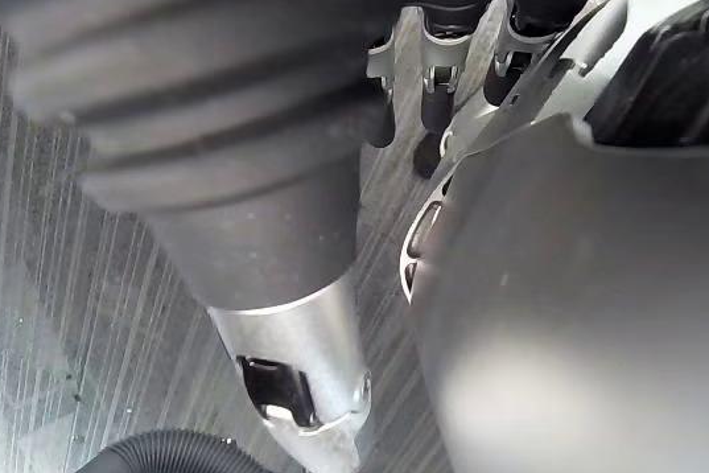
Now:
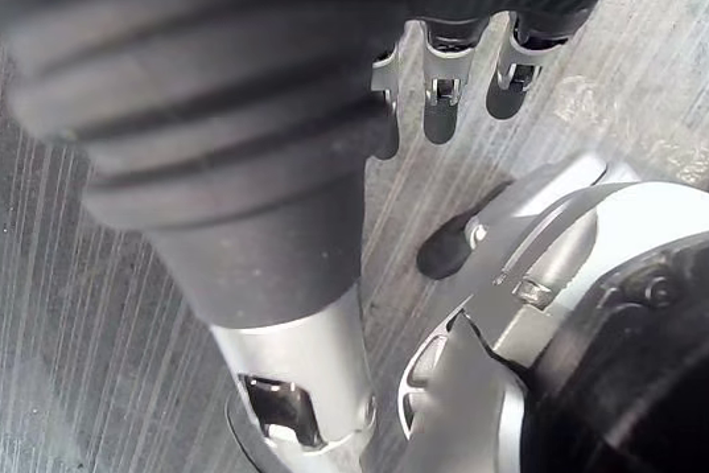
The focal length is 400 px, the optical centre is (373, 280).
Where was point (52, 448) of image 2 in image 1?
[40, 359]
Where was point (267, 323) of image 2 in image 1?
moved
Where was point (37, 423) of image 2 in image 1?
[24, 333]
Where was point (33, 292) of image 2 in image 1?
[13, 192]
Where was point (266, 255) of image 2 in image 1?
moved
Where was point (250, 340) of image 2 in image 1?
on the gripper
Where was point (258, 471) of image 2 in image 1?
hidden
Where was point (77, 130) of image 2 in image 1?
on the gripper
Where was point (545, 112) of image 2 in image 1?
out of view
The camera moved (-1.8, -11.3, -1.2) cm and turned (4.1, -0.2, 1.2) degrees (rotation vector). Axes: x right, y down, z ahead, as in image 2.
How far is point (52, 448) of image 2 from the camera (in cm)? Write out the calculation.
Match in image 1: (40, 359)
Lens distortion: small
Without the rotation = (40, 359) rotated by (-4.1, 0.2, -1.2) degrees = (39, 396)
Shift in y = 396 - 448 = -52 px
Pixels from centre = 396 - 280 = 116 px
Depth = (focal length * move down - pixels from centre * move ahead) / shift = (400 * (-11.3) - 116 * (-1.2)) / (-52) = (-4520 - (-139.2)) / (-52) = -4380.8 / (-52) = 84.2 cm
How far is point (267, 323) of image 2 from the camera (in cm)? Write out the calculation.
Match in image 1: it moved, so can't triangulate
Depth by eye ~ 6.7 cm
